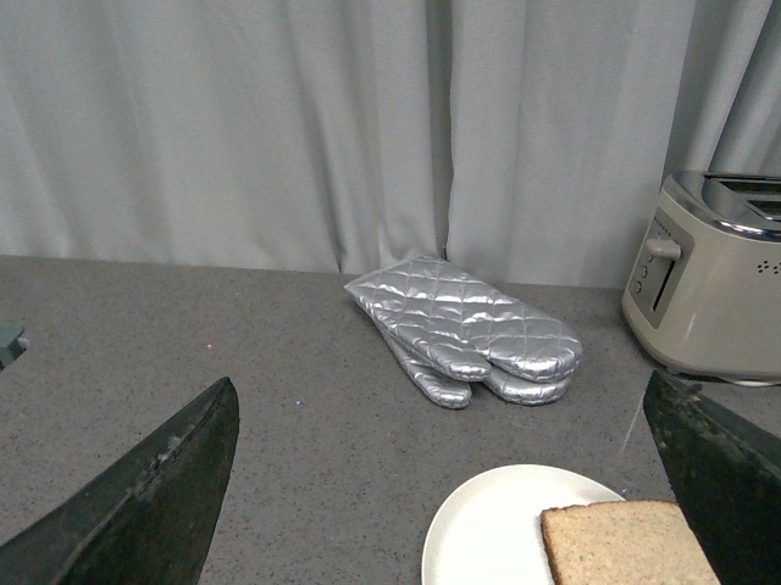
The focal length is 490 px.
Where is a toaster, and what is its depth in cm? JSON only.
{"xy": [701, 301], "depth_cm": 48.1}
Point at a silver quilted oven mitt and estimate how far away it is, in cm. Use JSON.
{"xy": [448, 317], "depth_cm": 56.6}
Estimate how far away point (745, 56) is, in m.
0.516
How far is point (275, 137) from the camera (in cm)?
59.5
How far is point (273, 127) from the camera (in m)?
0.588
